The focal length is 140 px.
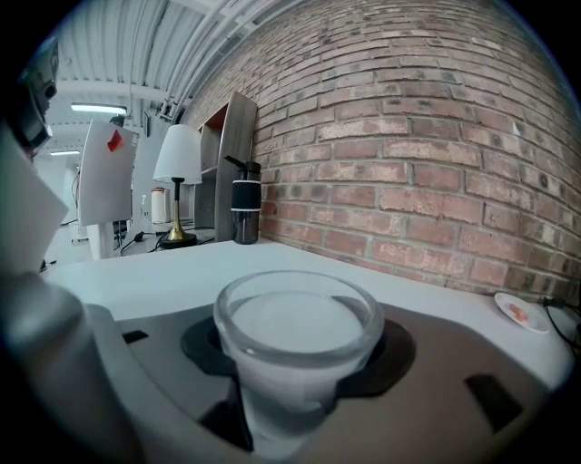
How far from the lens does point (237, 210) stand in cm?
38.0

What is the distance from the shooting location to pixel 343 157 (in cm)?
31.1

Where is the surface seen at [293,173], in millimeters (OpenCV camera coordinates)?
(2, -177, 406)

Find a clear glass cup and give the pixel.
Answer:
[298,336]

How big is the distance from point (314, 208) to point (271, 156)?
10.23 inches

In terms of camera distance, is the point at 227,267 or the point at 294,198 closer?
the point at 227,267

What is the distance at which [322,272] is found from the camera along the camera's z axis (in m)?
0.277

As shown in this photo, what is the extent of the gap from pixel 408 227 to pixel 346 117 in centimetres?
31.5

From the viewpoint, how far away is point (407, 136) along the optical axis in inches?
8.48

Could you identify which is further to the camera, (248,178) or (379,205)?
(248,178)

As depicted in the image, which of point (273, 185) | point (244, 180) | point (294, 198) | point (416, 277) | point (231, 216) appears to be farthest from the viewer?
point (231, 216)

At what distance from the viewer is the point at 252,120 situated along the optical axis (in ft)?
1.570

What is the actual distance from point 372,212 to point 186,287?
38.8 cm

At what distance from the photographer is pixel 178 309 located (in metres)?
0.130

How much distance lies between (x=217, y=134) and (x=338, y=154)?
0.652 meters

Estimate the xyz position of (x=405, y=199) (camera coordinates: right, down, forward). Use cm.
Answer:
(23.8, -6.6, 24.1)

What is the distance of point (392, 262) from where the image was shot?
26.6 cm

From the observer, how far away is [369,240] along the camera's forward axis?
11.60 inches
